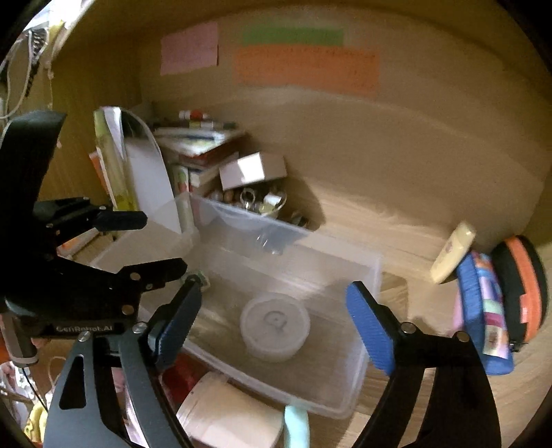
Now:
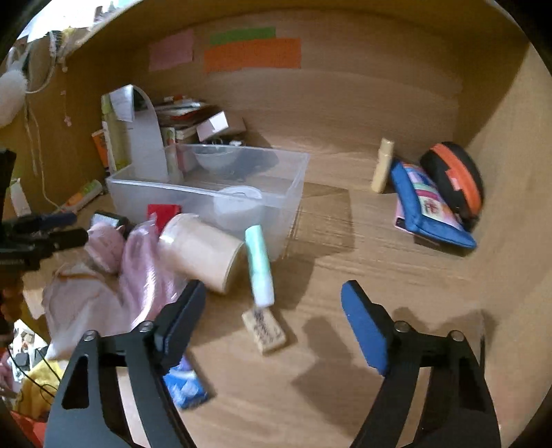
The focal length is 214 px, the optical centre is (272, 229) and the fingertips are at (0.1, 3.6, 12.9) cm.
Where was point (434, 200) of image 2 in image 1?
[497, 328]
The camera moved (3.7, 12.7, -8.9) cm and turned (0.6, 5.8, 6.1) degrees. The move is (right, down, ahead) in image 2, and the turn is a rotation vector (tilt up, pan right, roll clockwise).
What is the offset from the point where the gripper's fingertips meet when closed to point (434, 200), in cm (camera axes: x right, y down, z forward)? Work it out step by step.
In image 1: (497, 328)
Lens distortion: too large to triangulate
Estimated depth ≈ 22.8 cm
Right of the camera ≈ 22.0 cm
Down from the camera ≈ -3.9 cm
Offset = (right, down, depth) - fingertips = (22.0, -3.9, 22.8) - (0.1, 3.6, 12.9) = (21.9, -7.5, 9.9) cm
Would closing now pinch that exact spot? no
